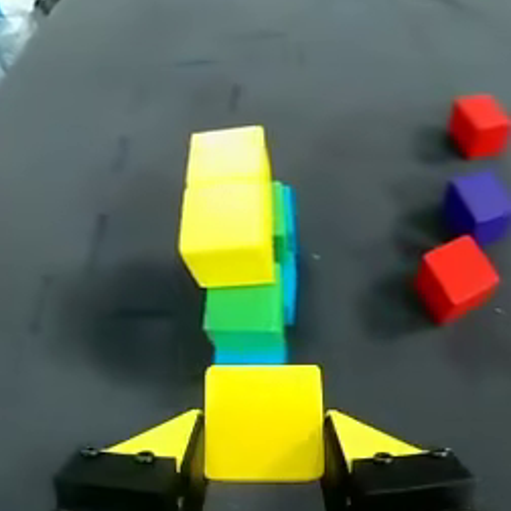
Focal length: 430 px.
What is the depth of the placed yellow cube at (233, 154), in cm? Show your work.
True span ≈ 3.2 cm
Endpoints: (188, 156), (265, 154)
Span in pixels = sqrt((265 - 188)^2 + (156 - 154)^2) = 77 px
Distance = focal length * true span / span in pixels = 430 * 3.2 / 77 = 17.9 cm
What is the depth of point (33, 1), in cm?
216.9
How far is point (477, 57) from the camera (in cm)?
31.9
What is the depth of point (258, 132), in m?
0.175
